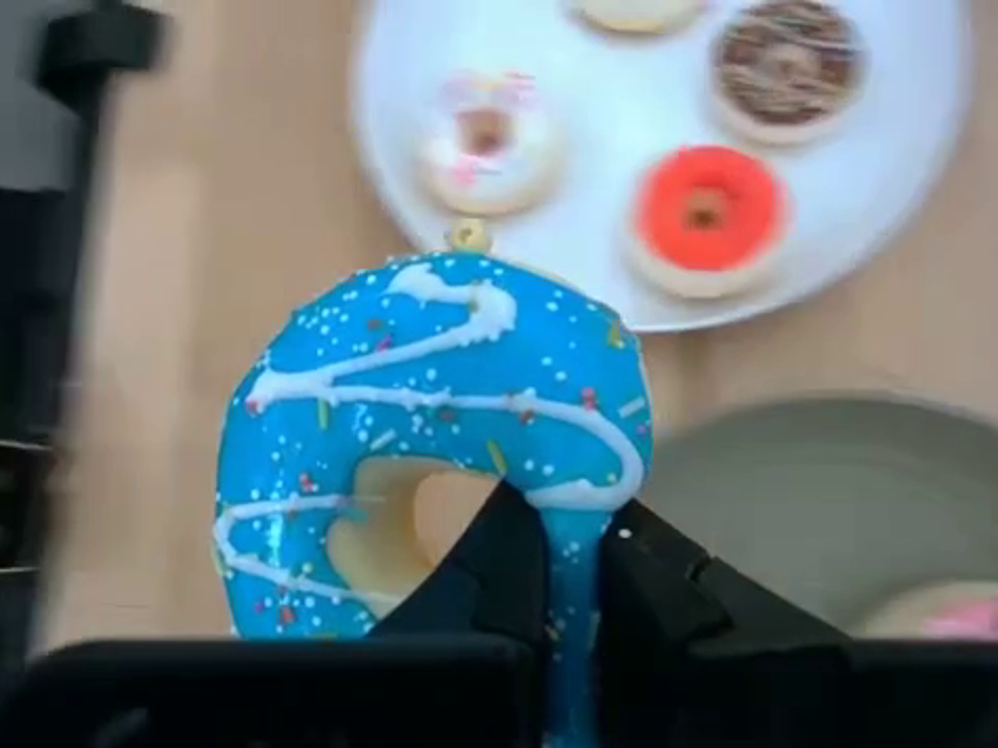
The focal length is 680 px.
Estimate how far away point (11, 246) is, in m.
0.264
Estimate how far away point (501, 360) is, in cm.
8.7
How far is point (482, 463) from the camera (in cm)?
8.8
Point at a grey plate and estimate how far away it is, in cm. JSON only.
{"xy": [822, 484], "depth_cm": 19.6}
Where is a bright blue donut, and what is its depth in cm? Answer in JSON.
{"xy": [433, 446], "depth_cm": 9.0}
